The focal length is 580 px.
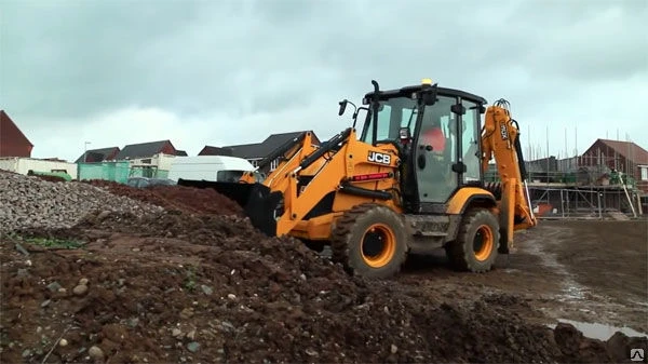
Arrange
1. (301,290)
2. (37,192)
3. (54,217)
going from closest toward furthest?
(301,290) < (54,217) < (37,192)

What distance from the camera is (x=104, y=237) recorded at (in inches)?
253

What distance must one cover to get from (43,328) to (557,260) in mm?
10215

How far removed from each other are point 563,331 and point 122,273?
370 centimetres

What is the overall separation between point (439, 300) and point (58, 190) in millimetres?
7671

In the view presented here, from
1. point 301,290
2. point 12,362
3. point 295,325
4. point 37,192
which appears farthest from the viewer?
point 37,192

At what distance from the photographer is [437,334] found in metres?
4.68

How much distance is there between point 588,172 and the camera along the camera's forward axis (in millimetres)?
38156

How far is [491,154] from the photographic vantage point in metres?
11.2

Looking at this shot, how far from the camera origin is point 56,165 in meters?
32.9

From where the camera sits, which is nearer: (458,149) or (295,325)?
(295,325)

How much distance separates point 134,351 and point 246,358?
70 centimetres

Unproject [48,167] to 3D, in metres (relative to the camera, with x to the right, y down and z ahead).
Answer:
(-15.77, -0.80, 33.28)

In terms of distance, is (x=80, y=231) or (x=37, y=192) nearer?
(x=80, y=231)

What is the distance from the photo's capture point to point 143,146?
240ft

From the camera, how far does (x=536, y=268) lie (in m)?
10.5

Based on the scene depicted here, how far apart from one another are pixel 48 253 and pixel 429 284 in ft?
17.2

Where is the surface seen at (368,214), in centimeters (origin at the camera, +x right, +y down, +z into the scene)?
(62, 45, 809)

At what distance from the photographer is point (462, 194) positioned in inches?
384

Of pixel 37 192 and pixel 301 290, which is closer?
pixel 301 290

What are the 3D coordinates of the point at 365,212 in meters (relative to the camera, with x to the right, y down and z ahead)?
(0.58, 0.42, 8.08)

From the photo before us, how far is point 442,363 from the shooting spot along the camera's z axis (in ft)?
14.2

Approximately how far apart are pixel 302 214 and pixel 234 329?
4181 millimetres
